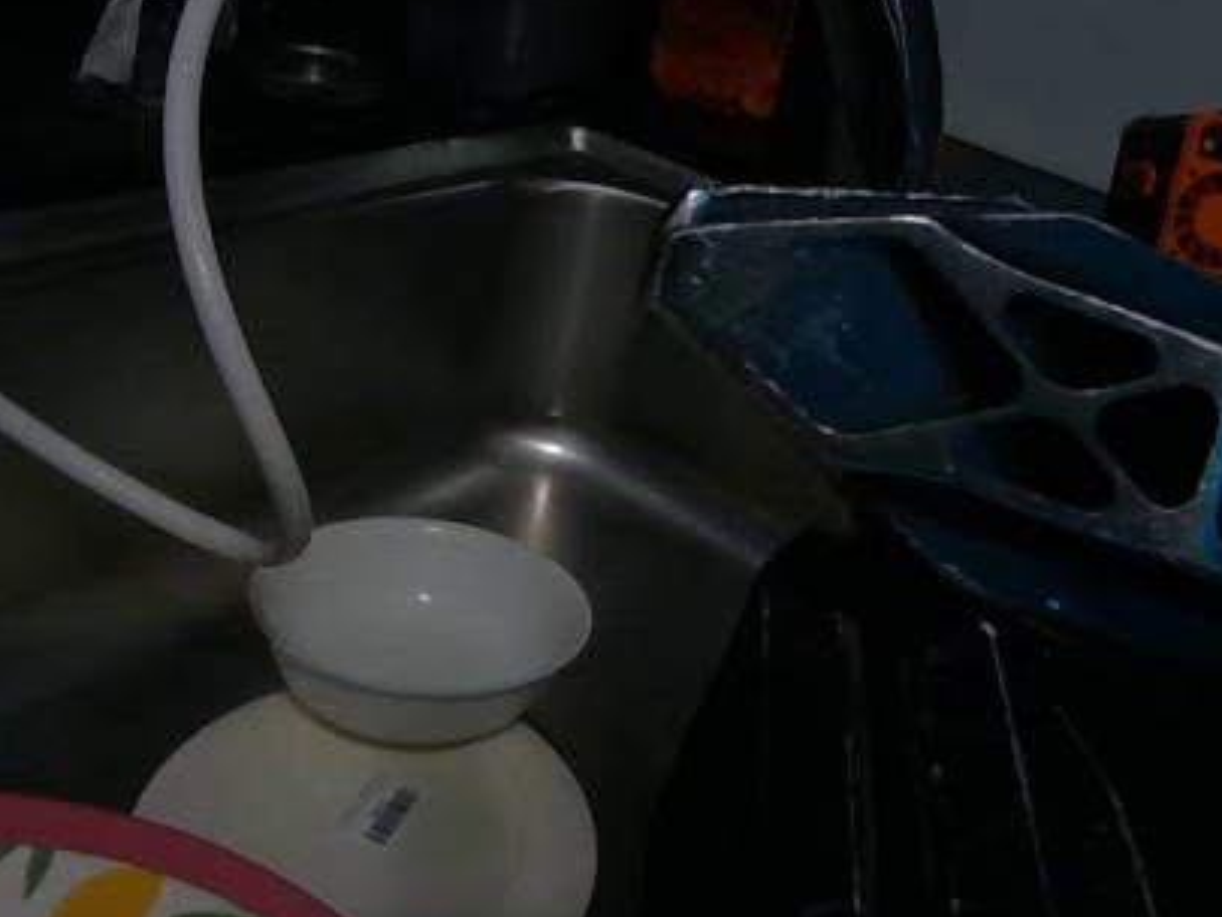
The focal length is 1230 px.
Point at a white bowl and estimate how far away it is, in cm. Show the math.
Location: (432, 625)
Edges: (267, 633), (589, 633)
Span in the image = 589 - 267 = 322 px
Real span ≈ 13.3 cm
Depth = focal length * real span / span in the image = 1230 * 13.3 / 322 = 50.8 cm
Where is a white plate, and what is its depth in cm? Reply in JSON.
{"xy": [369, 818], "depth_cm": 46.2}
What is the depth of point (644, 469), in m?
0.675
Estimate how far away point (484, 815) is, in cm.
47.7
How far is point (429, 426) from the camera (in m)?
0.628
